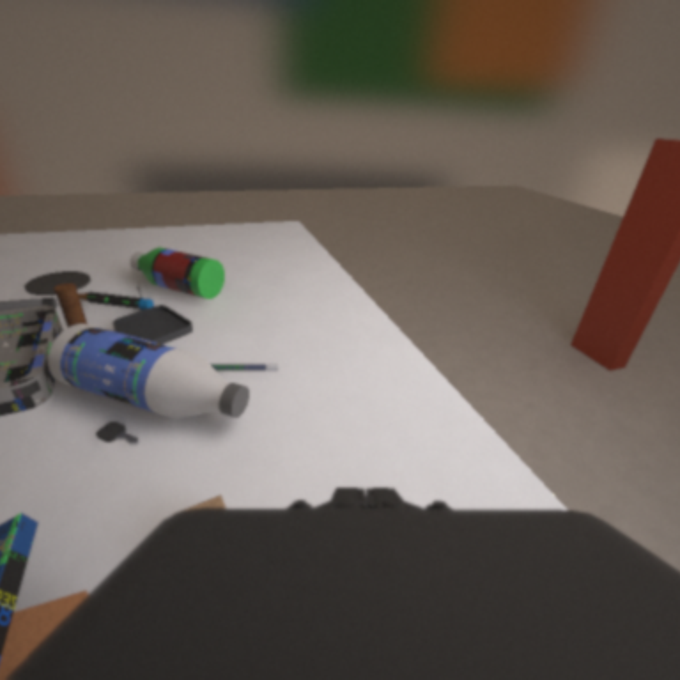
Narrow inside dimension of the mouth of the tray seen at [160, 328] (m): 0.068
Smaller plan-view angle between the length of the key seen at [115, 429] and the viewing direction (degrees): 68
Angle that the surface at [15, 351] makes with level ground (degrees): 0
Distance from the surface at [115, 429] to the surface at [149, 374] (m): 0.063
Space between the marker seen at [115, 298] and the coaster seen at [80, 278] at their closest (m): 0.023
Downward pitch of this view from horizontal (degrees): 31
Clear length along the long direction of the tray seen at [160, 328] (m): 0.077
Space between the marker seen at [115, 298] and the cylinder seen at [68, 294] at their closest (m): 0.071
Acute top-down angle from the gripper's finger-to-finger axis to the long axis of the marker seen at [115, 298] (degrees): 9
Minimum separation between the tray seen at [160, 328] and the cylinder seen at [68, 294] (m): 0.026
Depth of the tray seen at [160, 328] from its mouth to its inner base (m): 0.008
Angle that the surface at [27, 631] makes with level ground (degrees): 0
